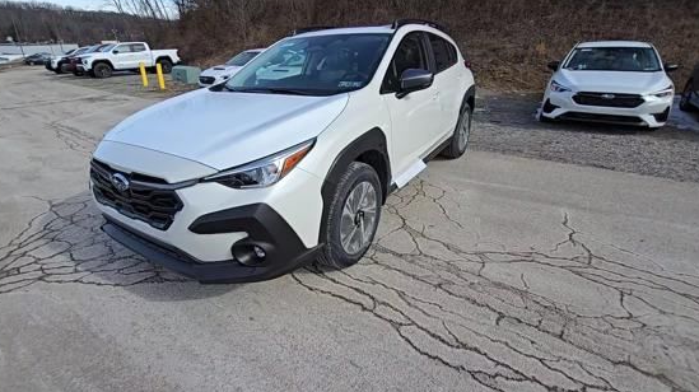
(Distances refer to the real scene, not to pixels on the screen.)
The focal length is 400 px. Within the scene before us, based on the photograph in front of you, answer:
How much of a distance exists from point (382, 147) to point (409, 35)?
1.47m

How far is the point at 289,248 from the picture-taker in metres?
2.34

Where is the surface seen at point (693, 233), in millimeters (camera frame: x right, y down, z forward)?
(2932, 322, 3590)

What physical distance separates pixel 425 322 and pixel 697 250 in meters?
2.45

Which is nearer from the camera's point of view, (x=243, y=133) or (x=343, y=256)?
(x=243, y=133)

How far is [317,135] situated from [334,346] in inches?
50.1

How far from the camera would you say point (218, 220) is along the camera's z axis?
2168 millimetres

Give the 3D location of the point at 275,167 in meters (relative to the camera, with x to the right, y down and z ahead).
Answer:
(-0.43, -0.16, 2.26)

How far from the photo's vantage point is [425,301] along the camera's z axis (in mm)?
2700

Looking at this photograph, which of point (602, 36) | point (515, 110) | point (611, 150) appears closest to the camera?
point (611, 150)

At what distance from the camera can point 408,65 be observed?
3730mm

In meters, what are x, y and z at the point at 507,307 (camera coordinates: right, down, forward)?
(1.01, 0.72, 2.63)

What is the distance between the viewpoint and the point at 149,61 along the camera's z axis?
877 inches

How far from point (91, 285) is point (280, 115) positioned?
1.91 metres

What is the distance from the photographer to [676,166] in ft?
17.5

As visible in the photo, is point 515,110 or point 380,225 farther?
point 515,110

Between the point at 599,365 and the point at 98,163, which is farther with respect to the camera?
the point at 98,163

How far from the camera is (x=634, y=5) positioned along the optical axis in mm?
16158

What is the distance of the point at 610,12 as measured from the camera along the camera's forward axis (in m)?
16.3

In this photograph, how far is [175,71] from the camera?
15.8m

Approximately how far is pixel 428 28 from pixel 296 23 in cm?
2249

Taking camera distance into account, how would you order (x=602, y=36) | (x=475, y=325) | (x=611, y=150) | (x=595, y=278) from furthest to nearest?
1. (x=602, y=36)
2. (x=611, y=150)
3. (x=595, y=278)
4. (x=475, y=325)

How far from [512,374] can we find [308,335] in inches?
44.6
